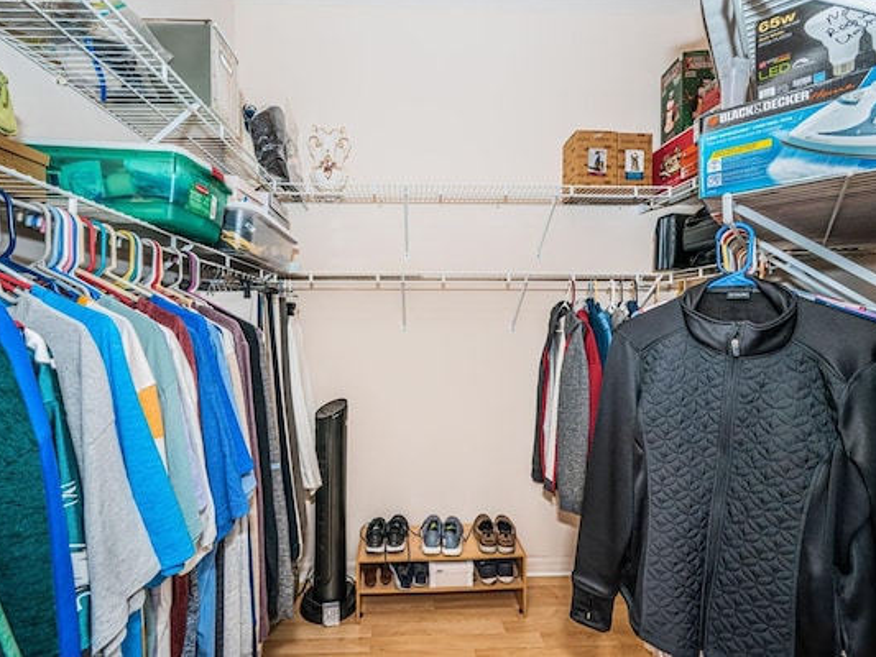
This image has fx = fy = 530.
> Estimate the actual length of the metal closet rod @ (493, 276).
Around 1.67 m.
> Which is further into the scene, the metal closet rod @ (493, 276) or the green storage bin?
The metal closet rod.
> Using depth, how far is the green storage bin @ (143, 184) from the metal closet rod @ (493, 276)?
Around 1.30 m.
